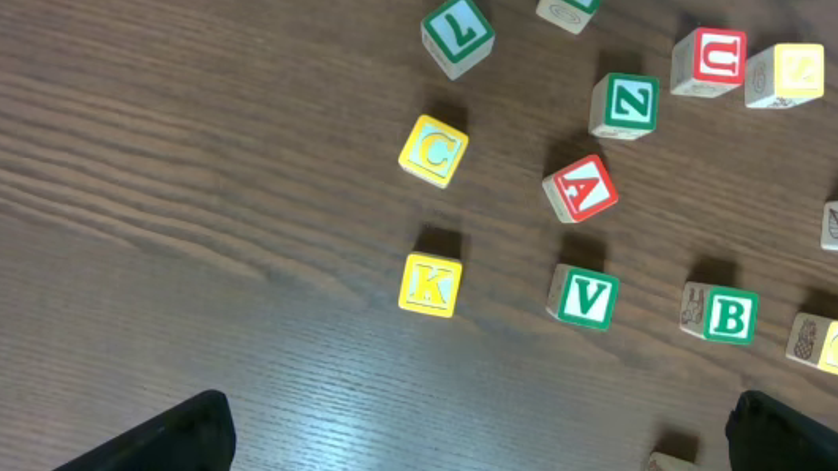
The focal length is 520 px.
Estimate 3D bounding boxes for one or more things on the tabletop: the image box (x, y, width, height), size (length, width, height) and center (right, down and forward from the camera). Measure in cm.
- green letter block: [590, 73, 69, 66]; [3.2, 3.1, 3.1]; [11.6, -7.3, 28.8] cm
- green letter block: [547, 264, 71, 66]; [3.3, 3.1, 3.1]; [9.2, 3.4, 29.0] cm

